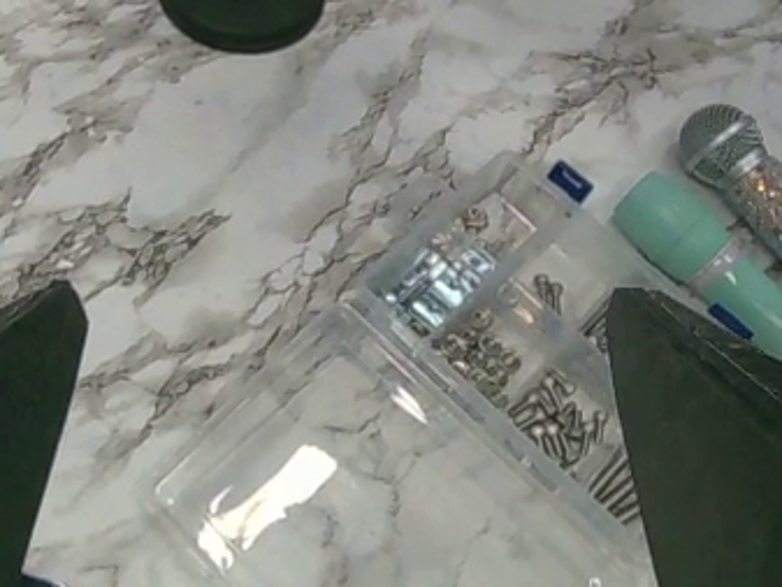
Input: Quick one: lateral offset from the jaws to the teal microphone?
(a) right 169 millimeters
(b) left 169 millimeters
Output: a
Input: Advance the TCP 100 millimeters along its approach direction: would it remain short of the teal microphone?
(a) No
(b) Yes
Output: b
